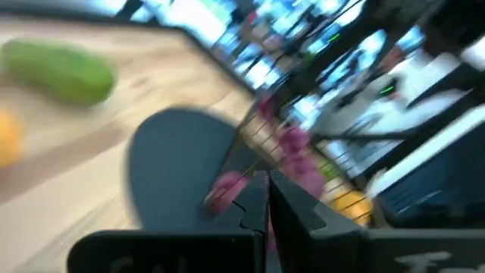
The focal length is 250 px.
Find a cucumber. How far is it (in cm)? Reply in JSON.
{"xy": [56, 67], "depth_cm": 25.2}
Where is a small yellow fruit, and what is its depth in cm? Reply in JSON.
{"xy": [10, 128], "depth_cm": 18.4}
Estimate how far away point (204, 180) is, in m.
0.343
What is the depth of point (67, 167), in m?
0.233
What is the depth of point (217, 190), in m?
0.309
